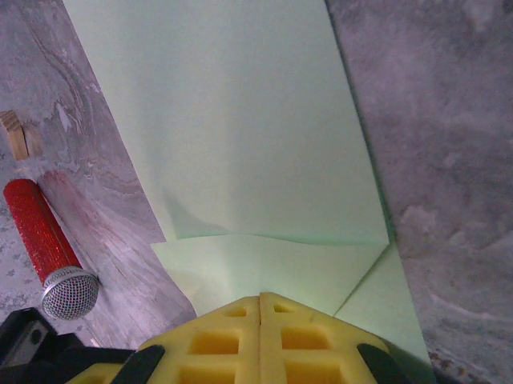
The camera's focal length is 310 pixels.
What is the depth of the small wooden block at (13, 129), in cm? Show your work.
Real size ≈ 6.2 cm
Endpoints: (6, 110), (24, 159)
Apparent size = sqrt((24 - 6)^2 + (159 - 110)^2) = 52 px
Depth = focal length * real size / apparent size = 310 * 6.2 / 52 = 37.0 cm
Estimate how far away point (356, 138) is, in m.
0.054
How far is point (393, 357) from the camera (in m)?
0.065
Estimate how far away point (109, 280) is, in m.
0.278
